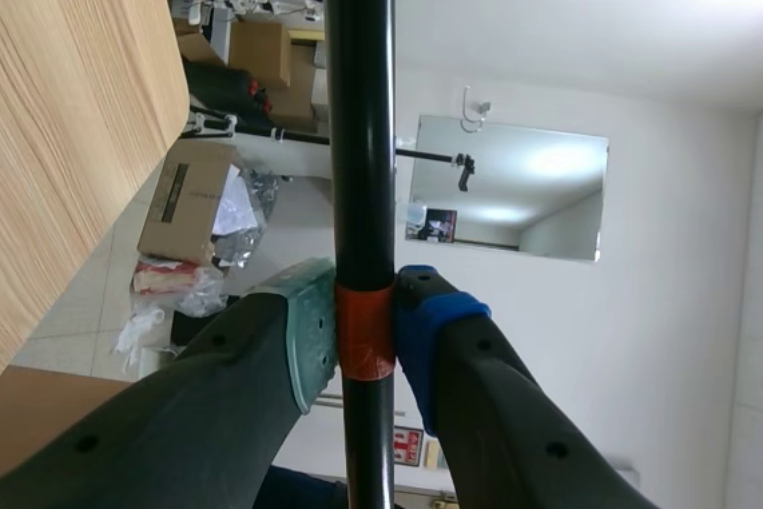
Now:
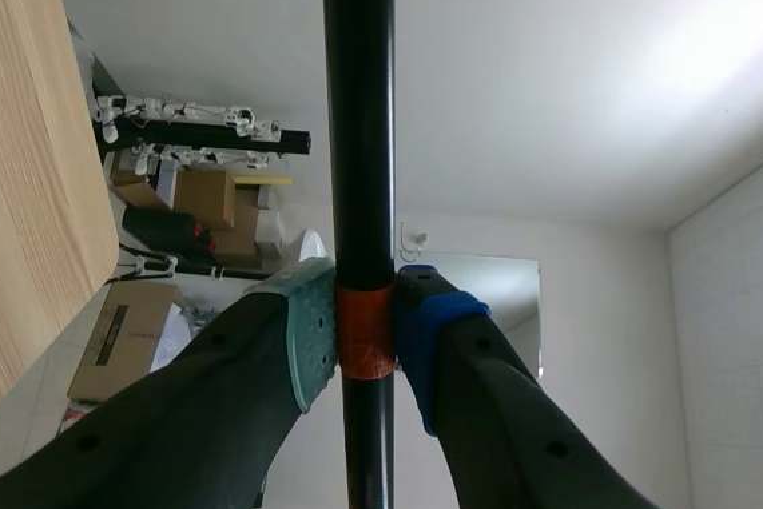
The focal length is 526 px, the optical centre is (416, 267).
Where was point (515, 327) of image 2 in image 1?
[577, 203]
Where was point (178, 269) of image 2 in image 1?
[237, 128]
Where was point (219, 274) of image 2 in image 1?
[280, 136]
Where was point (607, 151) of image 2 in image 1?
[711, 13]
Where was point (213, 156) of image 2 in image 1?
[269, 6]
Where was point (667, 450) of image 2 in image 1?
[717, 342]
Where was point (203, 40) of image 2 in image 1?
out of view
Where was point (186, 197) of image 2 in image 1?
[241, 51]
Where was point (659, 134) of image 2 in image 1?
out of view
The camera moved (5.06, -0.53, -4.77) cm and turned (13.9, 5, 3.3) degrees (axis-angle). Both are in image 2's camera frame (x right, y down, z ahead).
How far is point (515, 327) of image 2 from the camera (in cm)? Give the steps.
Same point in image 1: (577, 203)
Lens distortion: small
With the camera's turn undone = (577, 203) rotated by (-13.9, -5, -3.3) degrees = (527, 324)
Shift in x = 527 - 515 = 12 px
Pixels from centre = 527 - 416 = 111 px
Depth = (focal length × move right - pixels from centre × move ahead) / shift = (526 × 5.06 - 111 × (-4.77)) / 12 = (2661.56 - (-529.47)) / 12 = 3191.03 / 12 = 265.9 cm
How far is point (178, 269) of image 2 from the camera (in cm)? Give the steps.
Same point in image 1: (237, 128)
Lens distortion: small
With the camera's turn undone = (237, 128) rotated by (-13.9, -5, -3.3) degrees = (186, 268)
Shift in x = 186 - 178 = 8 px, too small to triangulate
Depth ≈ 162.0 cm
